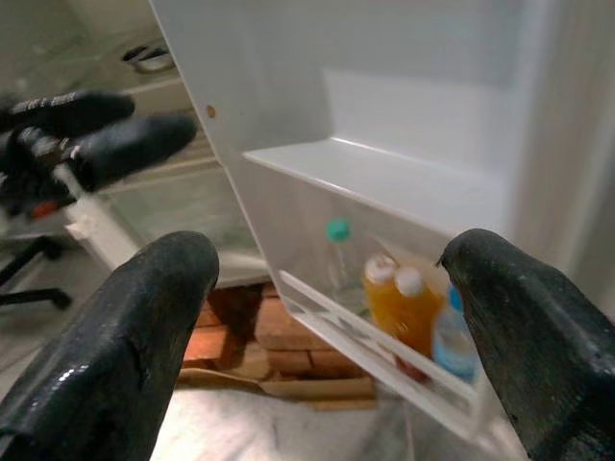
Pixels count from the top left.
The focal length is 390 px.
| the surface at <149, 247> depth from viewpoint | 8.4 cm |
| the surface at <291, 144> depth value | 45.1 cm |
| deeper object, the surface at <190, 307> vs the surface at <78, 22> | The surface at <78, 22> |
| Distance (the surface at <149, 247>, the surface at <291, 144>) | 38.1 cm |
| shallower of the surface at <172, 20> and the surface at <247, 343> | The surface at <172, 20> |
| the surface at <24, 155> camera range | 18.6 cm |
